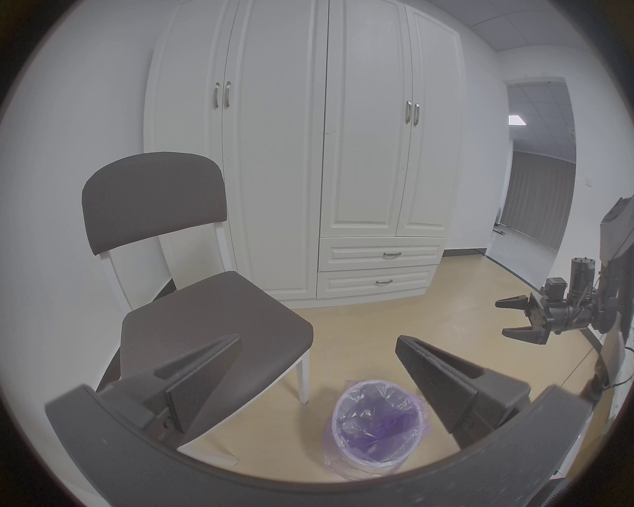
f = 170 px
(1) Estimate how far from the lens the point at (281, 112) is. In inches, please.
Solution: 20.8 in or so.
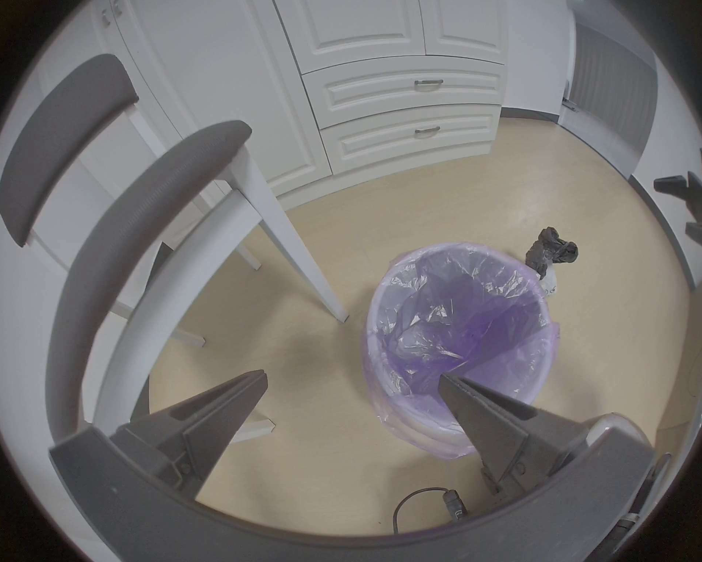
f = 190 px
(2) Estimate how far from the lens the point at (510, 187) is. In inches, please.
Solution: 23.0 in or so.
